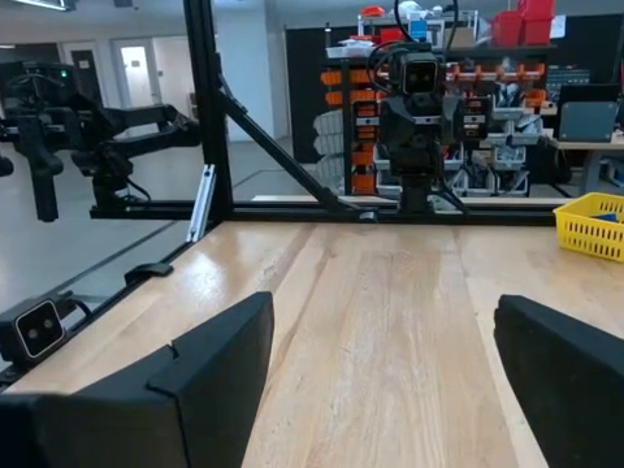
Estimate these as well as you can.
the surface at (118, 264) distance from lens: 2.855 metres
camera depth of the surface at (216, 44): 0.718 metres
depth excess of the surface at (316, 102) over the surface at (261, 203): 3.292 metres
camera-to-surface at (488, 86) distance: 2.114 metres
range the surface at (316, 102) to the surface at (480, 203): 3.600 metres
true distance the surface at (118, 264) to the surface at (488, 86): 2.509 metres
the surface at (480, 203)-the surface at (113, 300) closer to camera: the surface at (113, 300)
